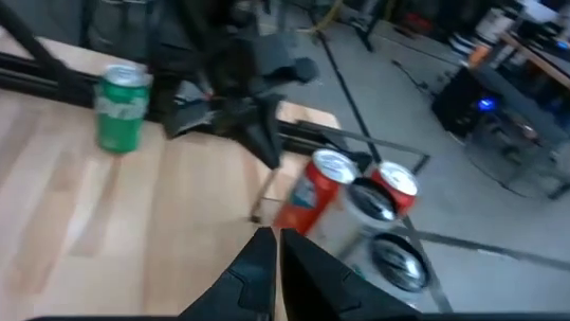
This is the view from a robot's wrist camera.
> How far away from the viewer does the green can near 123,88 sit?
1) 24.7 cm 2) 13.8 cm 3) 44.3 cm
3
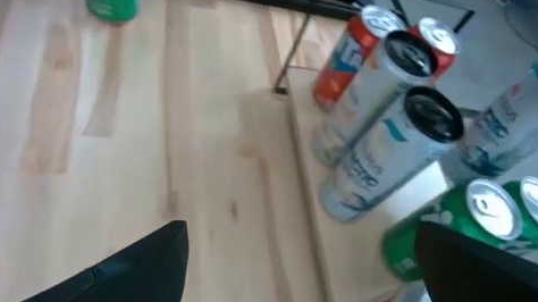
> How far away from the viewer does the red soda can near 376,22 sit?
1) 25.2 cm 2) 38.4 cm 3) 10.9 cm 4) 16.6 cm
2
